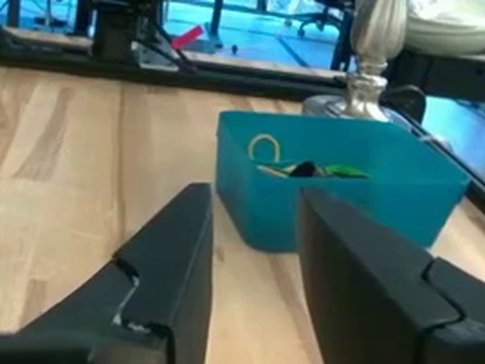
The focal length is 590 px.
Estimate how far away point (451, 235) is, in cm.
51.1
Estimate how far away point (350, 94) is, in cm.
65.8
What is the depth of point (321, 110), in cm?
66.4
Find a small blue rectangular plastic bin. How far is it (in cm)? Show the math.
Location: (408, 193)
Opposite edges: (216, 179), (464, 191)
Apparent size = sqrt((464 - 216)^2 + (191 - 179)^2) = 248 px
Physical size ≈ 19.4 cm
Depth = focal length * physical size / apparent size = 590 * 19.4 / 248 = 46.2 cm
